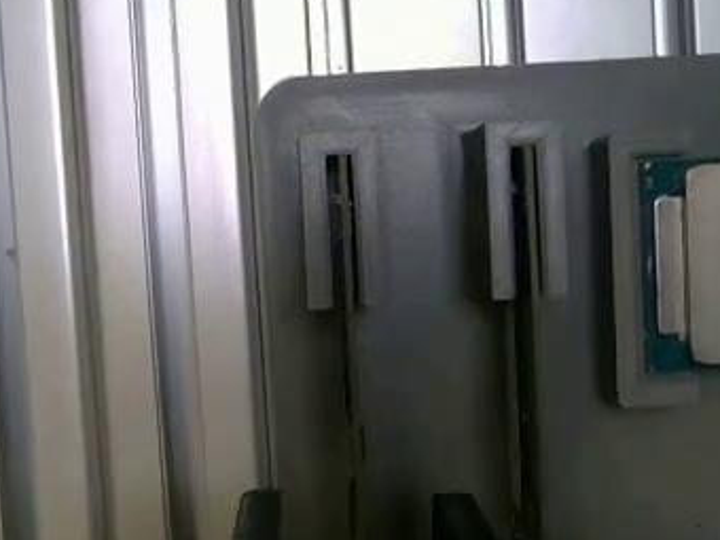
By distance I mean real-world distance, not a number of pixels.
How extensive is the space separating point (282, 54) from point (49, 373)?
0.09m

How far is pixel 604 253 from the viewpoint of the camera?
0.19 meters

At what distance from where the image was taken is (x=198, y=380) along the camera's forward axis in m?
0.19

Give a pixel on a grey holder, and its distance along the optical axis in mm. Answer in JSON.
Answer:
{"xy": [424, 450], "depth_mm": 188}

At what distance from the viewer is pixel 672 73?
0.19 m

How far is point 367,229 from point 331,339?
2.7 centimetres

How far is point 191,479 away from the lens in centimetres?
18.9

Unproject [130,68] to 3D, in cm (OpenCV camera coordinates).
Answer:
(-5.2, -4.5, 18.3)

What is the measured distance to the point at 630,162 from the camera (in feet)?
0.59

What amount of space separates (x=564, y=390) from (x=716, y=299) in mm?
37

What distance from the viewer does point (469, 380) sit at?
187mm

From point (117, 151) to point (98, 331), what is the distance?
0.134 feet

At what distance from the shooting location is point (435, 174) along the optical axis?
184 millimetres

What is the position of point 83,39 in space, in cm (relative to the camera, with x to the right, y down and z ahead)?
(-6.2, -5.2, 18.2)

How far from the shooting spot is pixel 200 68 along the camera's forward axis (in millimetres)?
185
